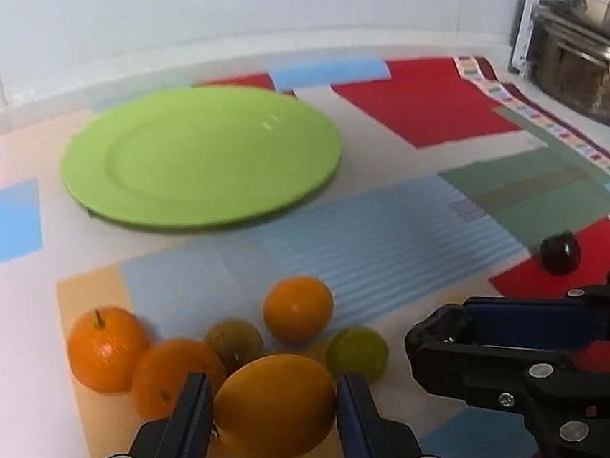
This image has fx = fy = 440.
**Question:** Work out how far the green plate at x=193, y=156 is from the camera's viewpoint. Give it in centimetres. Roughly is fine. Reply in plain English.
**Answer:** From the lens, the green plate at x=193, y=156 is about 34 centimetres away.

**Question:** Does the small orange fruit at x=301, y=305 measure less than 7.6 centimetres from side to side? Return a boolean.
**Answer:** true

